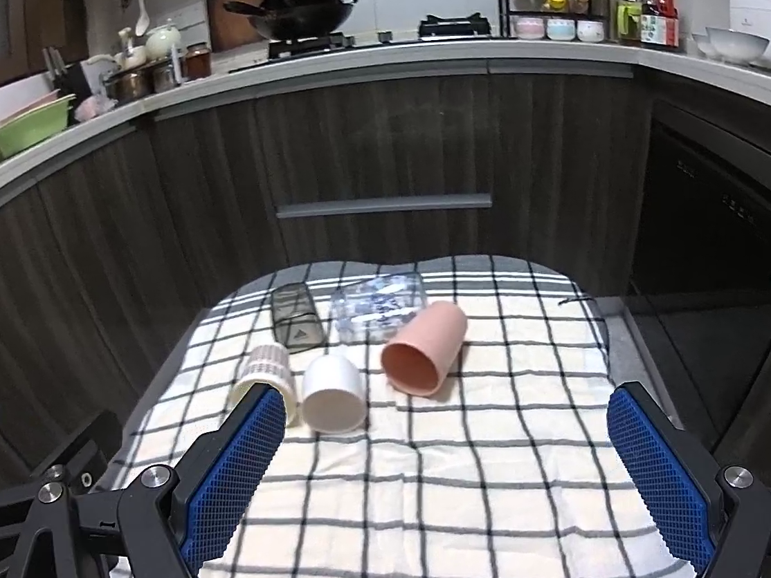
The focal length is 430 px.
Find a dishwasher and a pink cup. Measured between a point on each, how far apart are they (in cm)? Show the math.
Dishwasher: pixel (729, 216), depth ≈ 62.6 cm
Pink cup: pixel (429, 354), depth ≈ 43.5 cm
Offset in the image plane ≈ 54.5 cm
Depth offset = 62.6 - 43.5 = 19.1 cm
Straight-line distance = √(offset in the image plane² + depth offset²) = √(54.5² + 19.1²) = 57.7 cm
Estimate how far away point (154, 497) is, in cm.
6.1
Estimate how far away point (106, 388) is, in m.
0.812
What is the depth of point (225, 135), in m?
1.008
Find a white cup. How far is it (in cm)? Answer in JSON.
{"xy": [333, 406], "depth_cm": 40.5}
